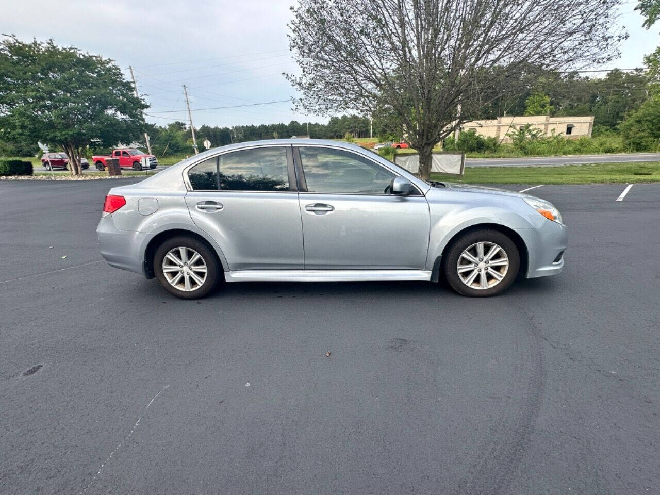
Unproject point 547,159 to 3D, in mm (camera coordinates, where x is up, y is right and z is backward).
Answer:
(7242, 17945, -30250)

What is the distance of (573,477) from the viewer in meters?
1.83

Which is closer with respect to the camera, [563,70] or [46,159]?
[563,70]

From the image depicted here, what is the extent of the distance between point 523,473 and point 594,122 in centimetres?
8014

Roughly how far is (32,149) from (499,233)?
6641 centimetres

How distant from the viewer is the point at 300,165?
3943 millimetres

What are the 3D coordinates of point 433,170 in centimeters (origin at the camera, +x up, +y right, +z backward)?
(406, 551, -1947)

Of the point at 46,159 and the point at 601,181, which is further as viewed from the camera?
the point at 46,159

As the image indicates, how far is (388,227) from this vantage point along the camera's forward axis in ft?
12.4

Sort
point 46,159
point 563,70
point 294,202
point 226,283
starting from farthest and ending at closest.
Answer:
point 46,159 → point 563,70 → point 226,283 → point 294,202

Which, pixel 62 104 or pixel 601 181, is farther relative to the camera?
pixel 62 104

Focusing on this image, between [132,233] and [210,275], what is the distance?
3.13 feet

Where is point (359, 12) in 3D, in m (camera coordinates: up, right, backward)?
(8.18, 1.02, -12.80)

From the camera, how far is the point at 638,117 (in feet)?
113

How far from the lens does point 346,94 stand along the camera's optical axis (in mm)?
14883

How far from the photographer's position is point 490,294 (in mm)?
3936

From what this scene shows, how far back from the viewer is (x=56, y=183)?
20.3m

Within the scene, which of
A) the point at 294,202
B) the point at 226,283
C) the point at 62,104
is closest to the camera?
the point at 294,202

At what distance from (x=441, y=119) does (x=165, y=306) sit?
1330cm

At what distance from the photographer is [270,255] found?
13.0 ft

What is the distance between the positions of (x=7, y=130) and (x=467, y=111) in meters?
26.3

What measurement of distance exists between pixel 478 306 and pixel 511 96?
12893 millimetres

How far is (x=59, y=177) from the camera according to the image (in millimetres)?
25266
